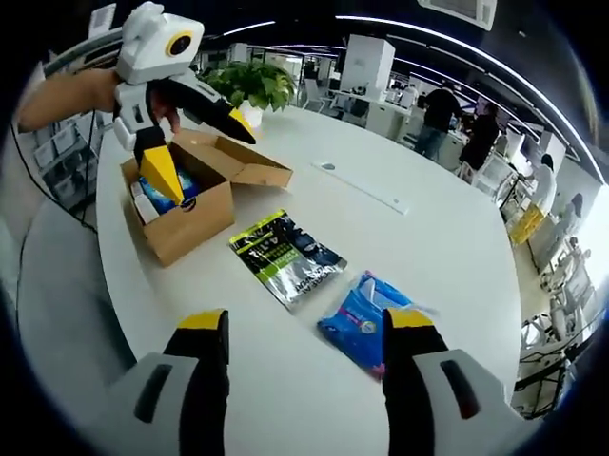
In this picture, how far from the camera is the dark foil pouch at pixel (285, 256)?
I'd estimate 30.7 cm.
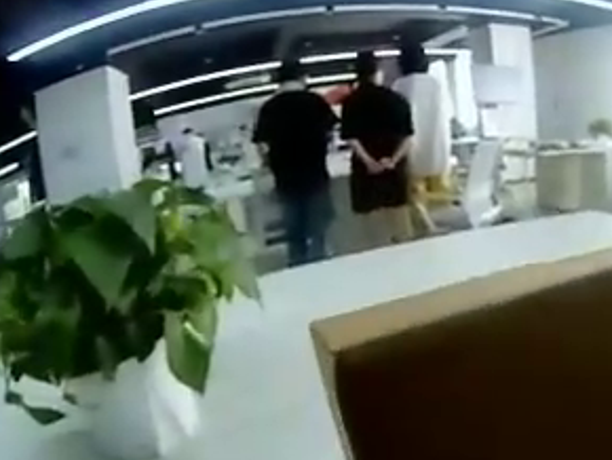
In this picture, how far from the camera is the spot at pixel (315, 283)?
I'd estimate 90.4 cm.
